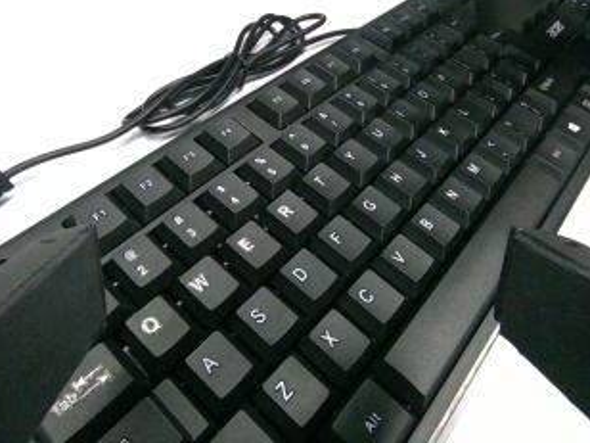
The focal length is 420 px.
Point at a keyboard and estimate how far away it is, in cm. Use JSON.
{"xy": [303, 229], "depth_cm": 13.8}
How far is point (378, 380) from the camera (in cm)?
11.6
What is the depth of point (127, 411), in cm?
10.5
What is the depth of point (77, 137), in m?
0.18
